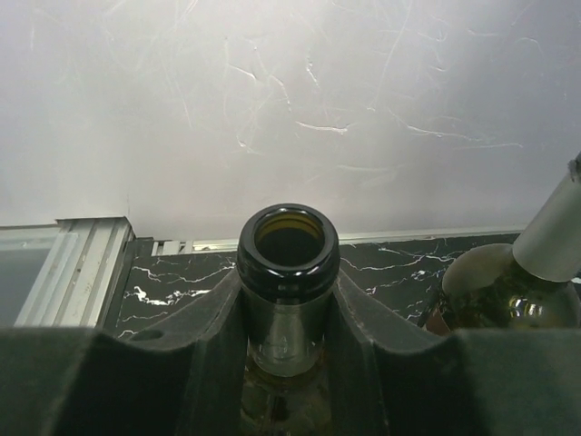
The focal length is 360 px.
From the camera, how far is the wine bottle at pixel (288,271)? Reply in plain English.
The estimated depth of the wine bottle at pixel (288,271) from the camera is 9.8 cm.

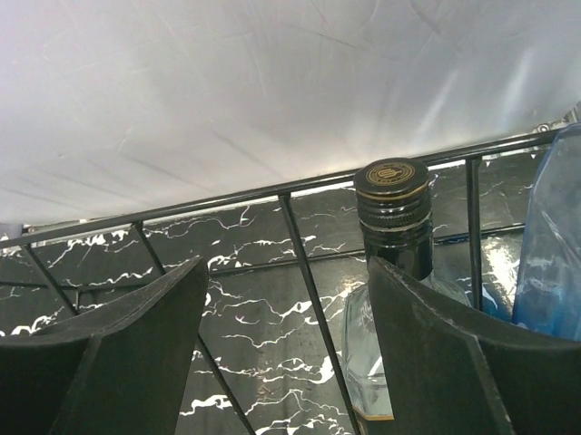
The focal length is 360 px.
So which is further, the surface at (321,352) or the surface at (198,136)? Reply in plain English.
In this photo, of the surface at (321,352) and the surface at (198,136), the more distant one is the surface at (321,352).

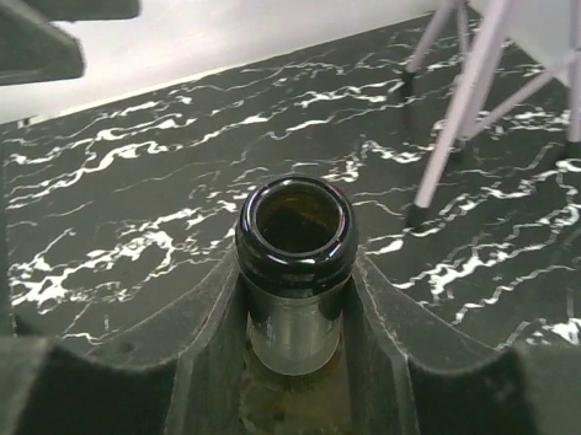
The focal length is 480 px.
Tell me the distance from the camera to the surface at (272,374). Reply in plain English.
The estimated depth of the surface at (272,374) from the camera is 14.3 cm.

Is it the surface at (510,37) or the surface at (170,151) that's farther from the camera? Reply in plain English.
Of the pair the surface at (510,37) and the surface at (170,151), the one farther out is the surface at (510,37).

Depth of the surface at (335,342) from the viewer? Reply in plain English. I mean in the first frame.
The picture puts the surface at (335,342) at a depth of 11.1 cm.

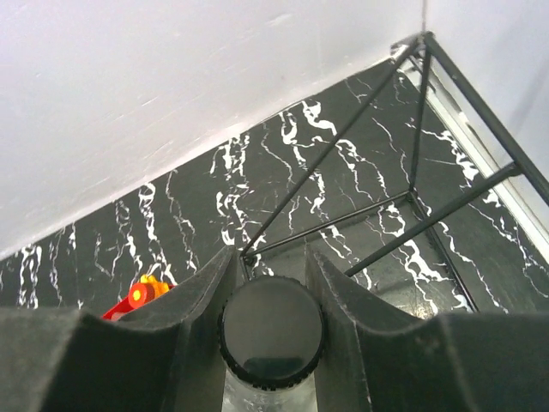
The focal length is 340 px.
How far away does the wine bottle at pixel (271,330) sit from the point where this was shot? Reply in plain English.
The wine bottle at pixel (271,330) sits 9.4 cm from the camera.

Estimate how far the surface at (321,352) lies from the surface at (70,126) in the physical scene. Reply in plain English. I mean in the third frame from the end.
The distance of the surface at (70,126) from the surface at (321,352) is about 28.8 cm.

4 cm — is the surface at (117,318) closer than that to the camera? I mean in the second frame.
No

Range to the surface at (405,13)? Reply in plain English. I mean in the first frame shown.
Looking through the camera, the surface at (405,13) is about 32.4 cm away.

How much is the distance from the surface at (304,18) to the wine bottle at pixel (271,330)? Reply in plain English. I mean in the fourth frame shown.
Between the surface at (304,18) and the wine bottle at pixel (271,330), the distance is 35.9 cm.

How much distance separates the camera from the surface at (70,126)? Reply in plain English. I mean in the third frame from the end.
The distance from the camera to the surface at (70,126) comes out to 25.6 cm.

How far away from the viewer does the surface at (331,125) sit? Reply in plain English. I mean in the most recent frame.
The surface at (331,125) has a depth from the camera of 41.7 cm.

